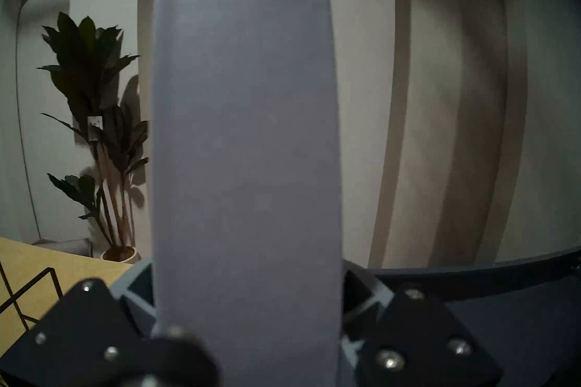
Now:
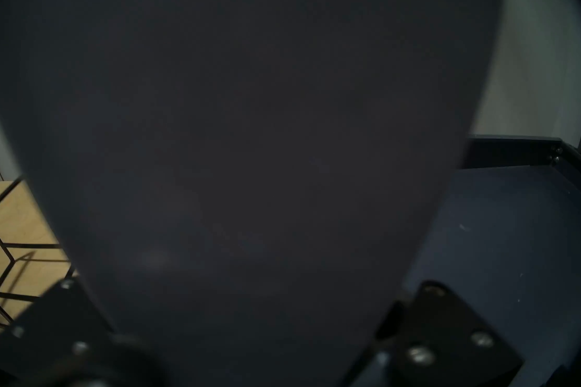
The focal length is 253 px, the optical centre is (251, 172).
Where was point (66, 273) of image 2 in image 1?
hidden
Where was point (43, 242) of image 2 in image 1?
hidden
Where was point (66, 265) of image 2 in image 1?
hidden
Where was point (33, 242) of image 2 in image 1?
hidden
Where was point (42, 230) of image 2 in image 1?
hidden
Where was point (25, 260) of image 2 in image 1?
hidden
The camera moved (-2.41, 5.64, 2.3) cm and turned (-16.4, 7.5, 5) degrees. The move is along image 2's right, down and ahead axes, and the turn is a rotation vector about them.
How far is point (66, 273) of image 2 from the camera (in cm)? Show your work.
In image 1: hidden, so can't triangulate
Depth ~ 28.9 cm
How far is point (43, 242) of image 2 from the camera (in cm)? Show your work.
In image 1: hidden, so can't triangulate
Depth ~ 33.6 cm
